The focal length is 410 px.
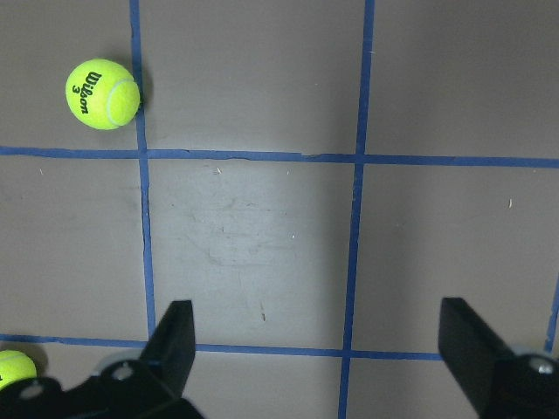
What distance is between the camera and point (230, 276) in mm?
480

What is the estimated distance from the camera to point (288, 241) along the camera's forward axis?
468 millimetres

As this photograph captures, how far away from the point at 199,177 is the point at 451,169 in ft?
0.902

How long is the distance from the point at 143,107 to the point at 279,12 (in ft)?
0.568

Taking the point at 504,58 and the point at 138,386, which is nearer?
the point at 138,386

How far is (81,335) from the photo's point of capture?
1.661 feet

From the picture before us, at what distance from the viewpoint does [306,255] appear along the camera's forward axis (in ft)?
1.546

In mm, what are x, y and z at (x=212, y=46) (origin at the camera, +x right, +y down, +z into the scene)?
(-77, -167, 421)

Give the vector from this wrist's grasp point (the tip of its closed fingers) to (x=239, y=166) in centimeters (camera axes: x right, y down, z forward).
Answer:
(-6.3, -8.4, 29.0)

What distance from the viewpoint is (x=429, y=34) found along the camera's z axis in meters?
0.411

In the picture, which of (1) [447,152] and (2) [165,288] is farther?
(2) [165,288]

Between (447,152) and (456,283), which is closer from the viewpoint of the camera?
(447,152)

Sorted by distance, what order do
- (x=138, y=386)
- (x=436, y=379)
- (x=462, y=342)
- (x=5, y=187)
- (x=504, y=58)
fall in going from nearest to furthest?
1. (x=138, y=386)
2. (x=462, y=342)
3. (x=504, y=58)
4. (x=5, y=187)
5. (x=436, y=379)

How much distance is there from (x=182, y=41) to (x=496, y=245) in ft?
1.339

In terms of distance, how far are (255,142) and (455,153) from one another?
21.5cm

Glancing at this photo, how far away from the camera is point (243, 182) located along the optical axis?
1.487 ft

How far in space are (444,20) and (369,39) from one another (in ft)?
0.247

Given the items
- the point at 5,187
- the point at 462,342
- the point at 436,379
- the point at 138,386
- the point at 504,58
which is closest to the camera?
the point at 138,386

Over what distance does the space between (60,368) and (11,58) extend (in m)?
0.374

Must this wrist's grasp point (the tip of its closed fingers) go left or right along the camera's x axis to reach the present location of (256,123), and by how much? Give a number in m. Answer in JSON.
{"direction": "left", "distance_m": 0.044}

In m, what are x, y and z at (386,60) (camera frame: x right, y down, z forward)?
(0.102, -0.151, 0.418)

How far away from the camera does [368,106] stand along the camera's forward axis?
0.430 meters

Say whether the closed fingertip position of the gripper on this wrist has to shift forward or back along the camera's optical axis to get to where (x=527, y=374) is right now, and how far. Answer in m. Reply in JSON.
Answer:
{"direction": "back", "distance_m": 0.064}

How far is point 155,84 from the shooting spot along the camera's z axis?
432 mm

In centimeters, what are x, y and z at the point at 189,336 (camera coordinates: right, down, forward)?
(-3.3, 4.4, 13.8)

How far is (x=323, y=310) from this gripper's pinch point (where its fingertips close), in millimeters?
339

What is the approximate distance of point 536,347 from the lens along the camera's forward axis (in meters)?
0.489
